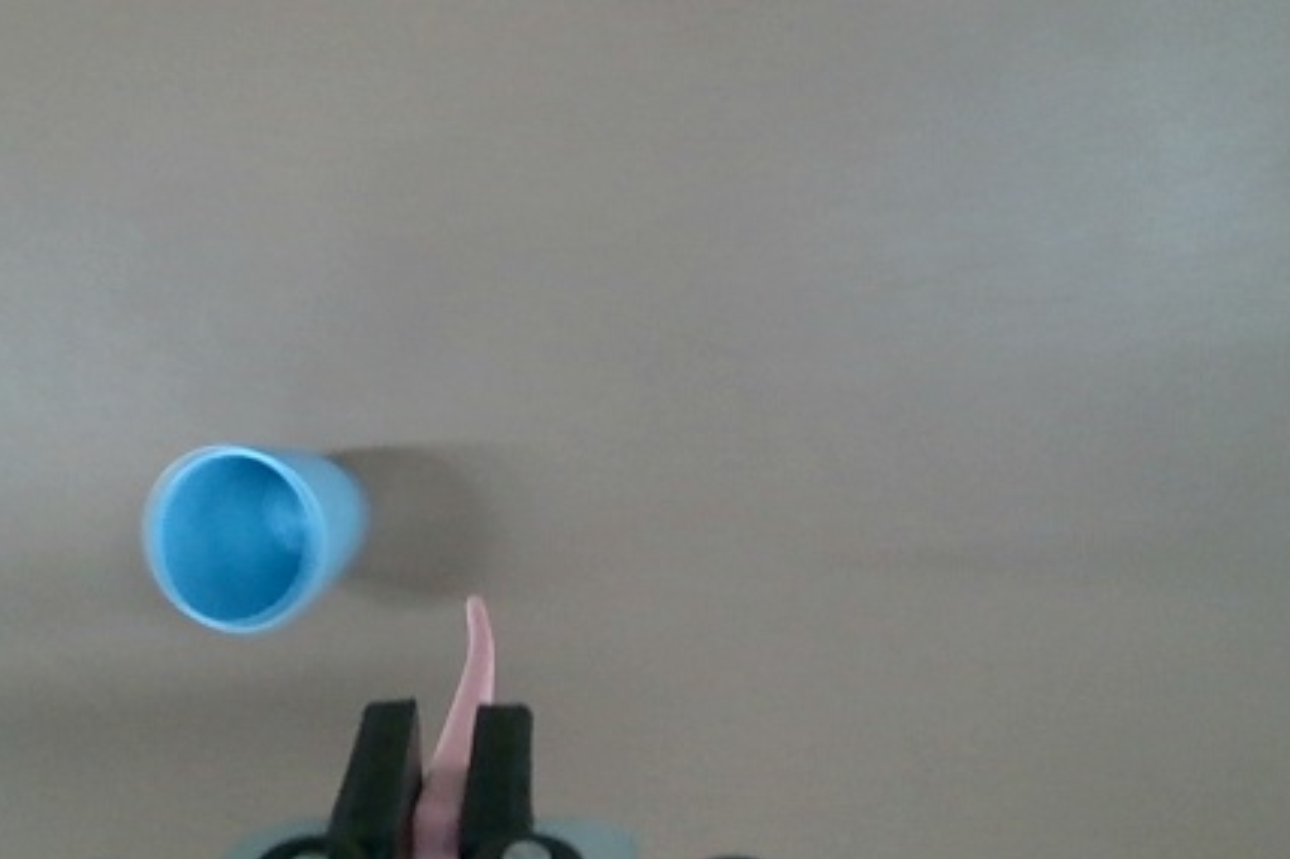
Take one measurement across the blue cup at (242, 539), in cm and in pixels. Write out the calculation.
Actual size ≈ 10.0 cm
Edges: (143, 539), (363, 539)
Apparent size = 363 - 143 = 220 px
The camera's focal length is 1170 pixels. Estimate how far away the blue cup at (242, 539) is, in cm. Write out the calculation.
Depth = focal length × actual size / apparent size = 1170 × 10.0 / 220 = 53.2 cm
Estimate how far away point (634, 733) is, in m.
0.57
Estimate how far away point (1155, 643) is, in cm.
52.4
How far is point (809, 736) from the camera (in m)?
0.55
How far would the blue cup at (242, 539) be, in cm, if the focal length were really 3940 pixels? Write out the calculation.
Depth = focal length × actual size / apparent size = 3940 × 10.0 / 220 = 179.1 cm
